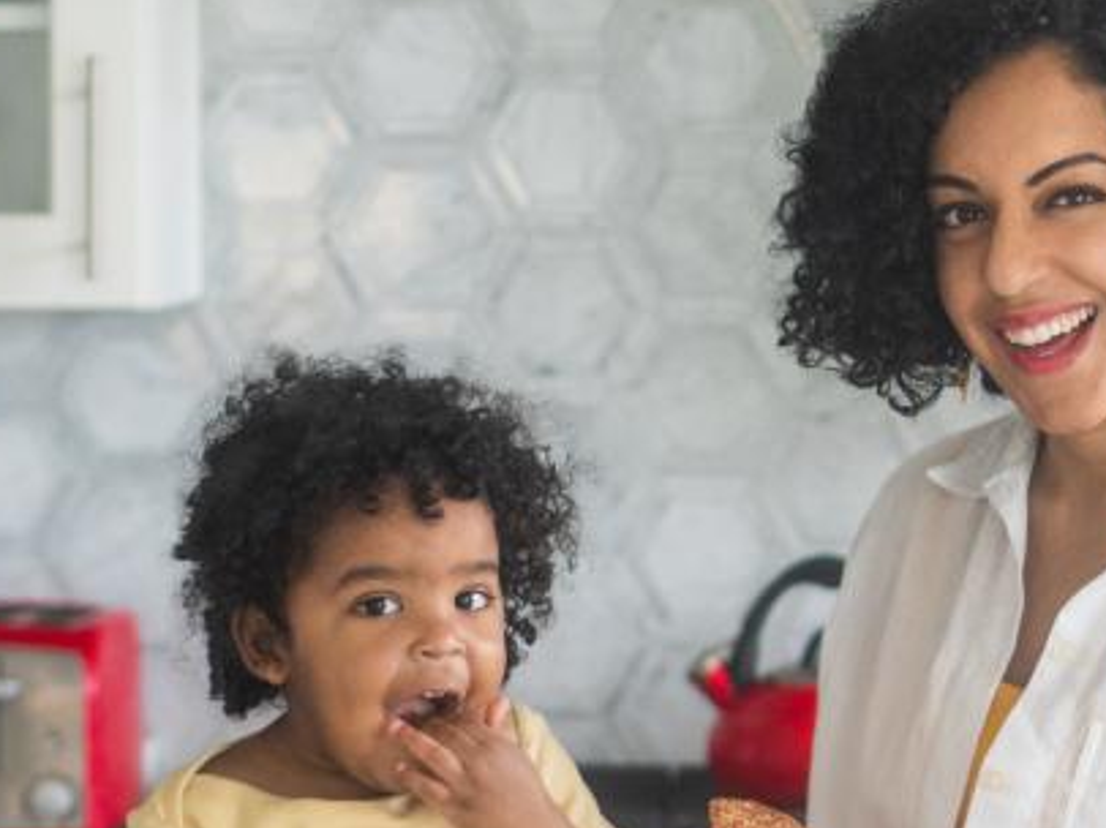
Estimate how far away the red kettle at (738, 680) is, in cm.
307.4
